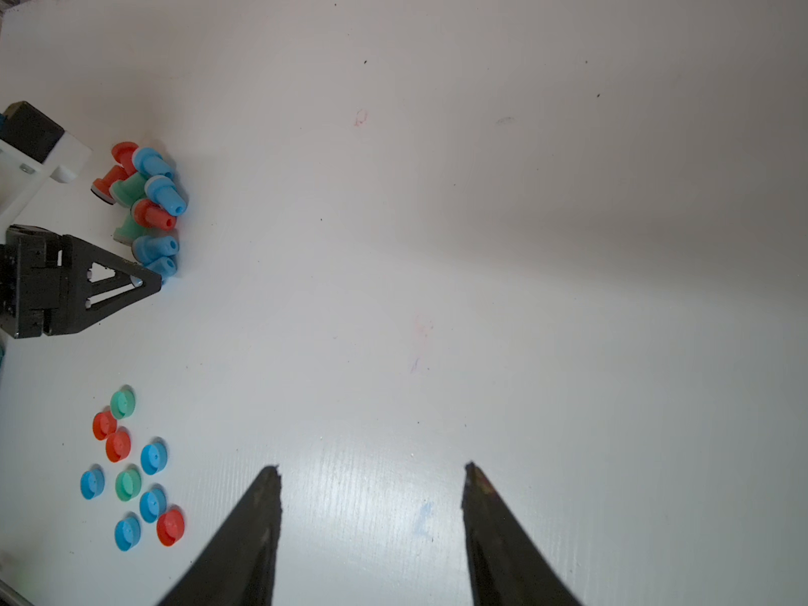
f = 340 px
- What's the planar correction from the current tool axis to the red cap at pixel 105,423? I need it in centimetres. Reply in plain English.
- The gripper should go 27.8cm left and 17.9cm down.
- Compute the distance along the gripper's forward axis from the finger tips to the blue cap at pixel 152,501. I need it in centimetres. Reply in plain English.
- 14.2cm along the approach axis.
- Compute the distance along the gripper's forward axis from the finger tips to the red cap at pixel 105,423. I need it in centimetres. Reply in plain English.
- 19.5cm along the approach axis.
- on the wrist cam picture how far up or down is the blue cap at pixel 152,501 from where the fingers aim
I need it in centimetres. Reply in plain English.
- I'd say 21.6cm down.
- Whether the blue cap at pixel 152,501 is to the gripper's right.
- nope
